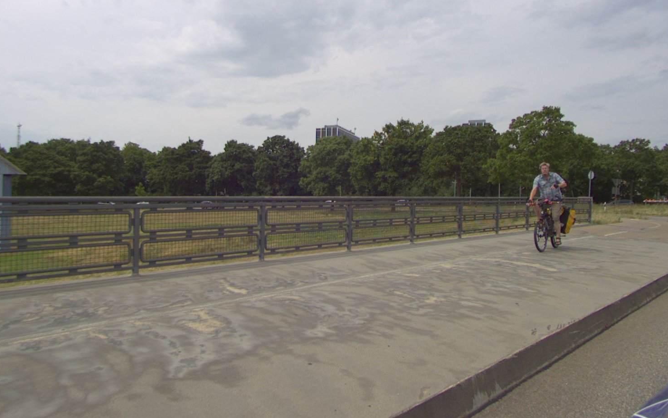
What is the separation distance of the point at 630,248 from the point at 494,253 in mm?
4014

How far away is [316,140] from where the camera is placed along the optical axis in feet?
254

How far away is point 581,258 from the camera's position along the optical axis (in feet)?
30.4

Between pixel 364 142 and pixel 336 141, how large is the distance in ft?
30.2

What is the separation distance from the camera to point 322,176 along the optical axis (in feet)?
238

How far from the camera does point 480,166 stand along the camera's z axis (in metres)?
63.2

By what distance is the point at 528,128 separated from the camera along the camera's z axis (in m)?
46.4

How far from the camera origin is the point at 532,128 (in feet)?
151

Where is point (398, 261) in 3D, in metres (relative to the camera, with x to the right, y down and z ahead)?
(1.12, 0.88, 8.12)

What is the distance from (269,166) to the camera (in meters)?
78.4

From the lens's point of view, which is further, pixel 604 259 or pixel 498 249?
pixel 498 249

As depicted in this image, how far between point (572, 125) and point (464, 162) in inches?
517

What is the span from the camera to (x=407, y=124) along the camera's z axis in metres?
64.4

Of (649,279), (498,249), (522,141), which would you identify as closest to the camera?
(649,279)

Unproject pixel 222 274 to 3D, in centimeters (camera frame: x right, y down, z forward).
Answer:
(-776, 437, 3082)

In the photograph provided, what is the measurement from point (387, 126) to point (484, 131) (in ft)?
48.9

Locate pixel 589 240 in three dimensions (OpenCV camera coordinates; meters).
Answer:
(6.65, 0.78, 12.56)

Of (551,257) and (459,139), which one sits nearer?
(551,257)

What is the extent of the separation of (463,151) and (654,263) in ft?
168

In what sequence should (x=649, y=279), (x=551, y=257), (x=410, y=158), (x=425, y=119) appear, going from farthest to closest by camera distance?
(x=425, y=119) → (x=410, y=158) → (x=551, y=257) → (x=649, y=279)

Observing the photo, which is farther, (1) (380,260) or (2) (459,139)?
(2) (459,139)

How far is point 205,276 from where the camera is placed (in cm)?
3136

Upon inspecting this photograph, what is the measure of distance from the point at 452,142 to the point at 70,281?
144 ft
